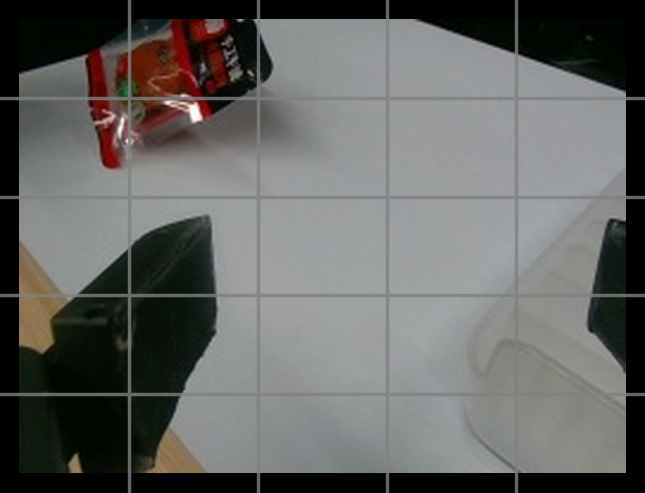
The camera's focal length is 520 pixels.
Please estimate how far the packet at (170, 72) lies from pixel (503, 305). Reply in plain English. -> Just about 31.3 cm.
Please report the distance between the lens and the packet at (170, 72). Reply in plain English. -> I'd estimate 40.4 cm.
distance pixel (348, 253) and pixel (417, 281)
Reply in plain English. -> The distance is about 4.9 cm.
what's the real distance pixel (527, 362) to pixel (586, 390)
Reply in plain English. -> Around 2.0 cm, point to point.
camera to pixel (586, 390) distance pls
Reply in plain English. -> About 16.1 cm from the camera.
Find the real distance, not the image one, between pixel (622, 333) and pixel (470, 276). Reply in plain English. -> Estimated: 22.9 cm.
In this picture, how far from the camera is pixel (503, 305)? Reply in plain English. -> Somewhere near 22.5 cm.
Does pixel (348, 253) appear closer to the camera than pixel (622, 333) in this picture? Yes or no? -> no
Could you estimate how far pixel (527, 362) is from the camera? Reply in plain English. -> It's about 17.3 cm away.
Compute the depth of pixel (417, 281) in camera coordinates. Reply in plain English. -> Roughly 31.5 cm.
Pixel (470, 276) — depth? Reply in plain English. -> Pixel (470, 276) sits about 31.5 cm away.
